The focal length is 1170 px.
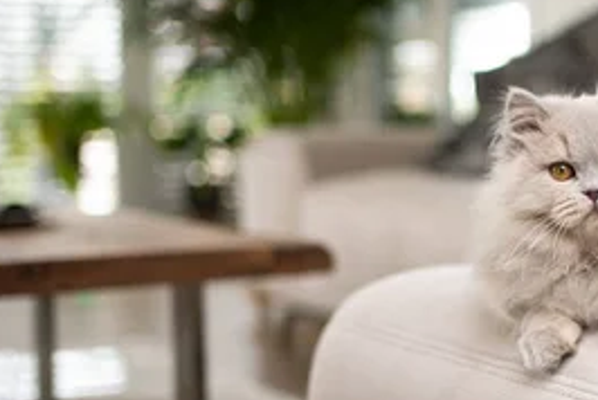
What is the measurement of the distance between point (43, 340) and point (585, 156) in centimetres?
177

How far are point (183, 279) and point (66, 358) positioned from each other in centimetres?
146

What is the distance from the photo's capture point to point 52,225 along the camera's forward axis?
2.18 meters

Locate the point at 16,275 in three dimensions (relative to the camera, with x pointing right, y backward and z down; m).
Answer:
(-0.37, -1.61, 0.10)

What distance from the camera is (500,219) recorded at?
3.30 feet

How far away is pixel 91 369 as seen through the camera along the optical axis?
9.53ft

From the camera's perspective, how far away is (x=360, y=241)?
262 centimetres

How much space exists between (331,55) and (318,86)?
0.15 m

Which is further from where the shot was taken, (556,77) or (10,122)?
(10,122)

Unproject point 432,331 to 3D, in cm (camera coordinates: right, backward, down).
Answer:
(13, -111, 13)

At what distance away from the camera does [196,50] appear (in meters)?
4.94

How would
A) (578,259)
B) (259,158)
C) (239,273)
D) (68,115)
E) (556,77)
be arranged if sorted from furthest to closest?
(68,115), (259,158), (556,77), (239,273), (578,259)

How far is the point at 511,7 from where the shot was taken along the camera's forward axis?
4.68 metres

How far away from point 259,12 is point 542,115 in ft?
11.9

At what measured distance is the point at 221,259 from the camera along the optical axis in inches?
67.7

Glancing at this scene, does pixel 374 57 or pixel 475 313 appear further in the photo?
pixel 374 57

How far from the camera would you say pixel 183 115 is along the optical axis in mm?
5522

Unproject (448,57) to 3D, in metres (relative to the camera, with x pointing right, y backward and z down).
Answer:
(0.65, -5.09, -0.62)

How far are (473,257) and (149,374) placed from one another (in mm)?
1867

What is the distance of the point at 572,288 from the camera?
97 cm

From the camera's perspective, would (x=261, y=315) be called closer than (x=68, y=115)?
Yes

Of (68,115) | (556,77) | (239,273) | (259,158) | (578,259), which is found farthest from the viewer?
(68,115)

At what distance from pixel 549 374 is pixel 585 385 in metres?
0.05
